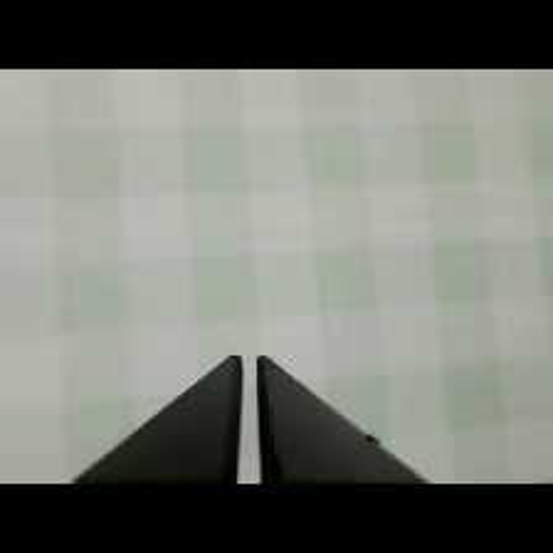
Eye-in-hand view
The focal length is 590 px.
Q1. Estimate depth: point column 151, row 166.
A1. The depth of point column 151, row 166 is 36.0cm.

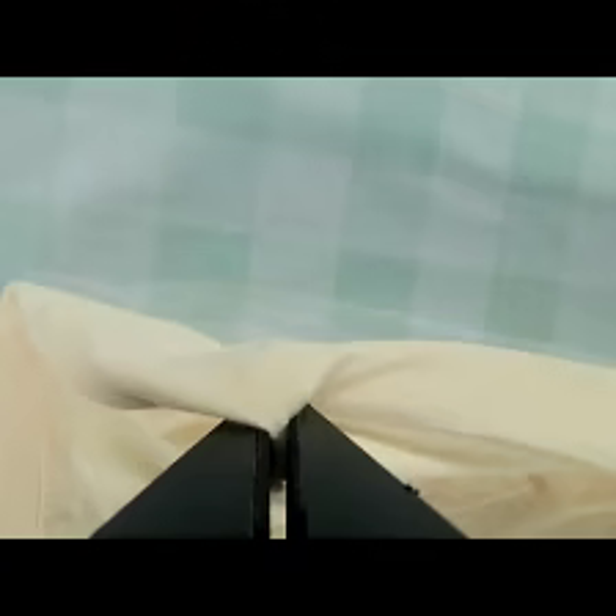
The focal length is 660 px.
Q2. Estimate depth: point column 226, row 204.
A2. The depth of point column 226, row 204 is 27.4cm.

